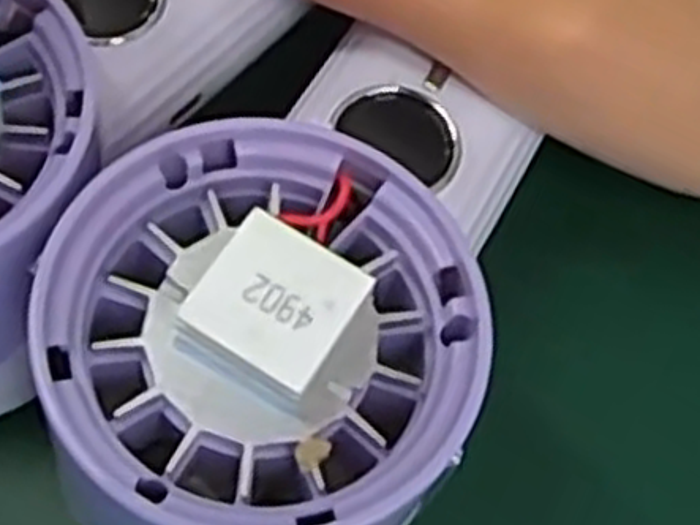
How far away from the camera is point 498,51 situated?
18.6 cm

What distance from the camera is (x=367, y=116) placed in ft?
0.63

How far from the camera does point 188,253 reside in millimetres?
165

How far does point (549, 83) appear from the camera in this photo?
0.620 ft

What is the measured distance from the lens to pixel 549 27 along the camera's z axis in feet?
0.60

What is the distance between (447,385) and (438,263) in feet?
0.06

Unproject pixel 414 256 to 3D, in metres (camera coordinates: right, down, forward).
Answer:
(0.010, -0.001, 0.170)

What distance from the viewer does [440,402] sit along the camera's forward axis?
0.16 m

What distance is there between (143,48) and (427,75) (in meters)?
0.05

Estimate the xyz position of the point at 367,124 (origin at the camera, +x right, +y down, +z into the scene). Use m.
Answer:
(0.003, -0.024, 0.191)

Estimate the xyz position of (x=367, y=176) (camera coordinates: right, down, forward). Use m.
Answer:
(0.003, -0.013, 0.172)

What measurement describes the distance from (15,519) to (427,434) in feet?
0.30

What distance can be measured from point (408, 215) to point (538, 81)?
0.123ft

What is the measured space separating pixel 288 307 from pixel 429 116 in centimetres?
5.2

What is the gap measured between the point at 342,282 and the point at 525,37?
2.24 inches

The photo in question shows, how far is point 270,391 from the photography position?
158 millimetres

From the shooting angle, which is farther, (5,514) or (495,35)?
(5,514)

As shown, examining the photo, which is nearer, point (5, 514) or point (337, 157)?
point (337, 157)

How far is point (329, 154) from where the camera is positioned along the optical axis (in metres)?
0.17

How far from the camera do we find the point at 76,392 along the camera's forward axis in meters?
0.15
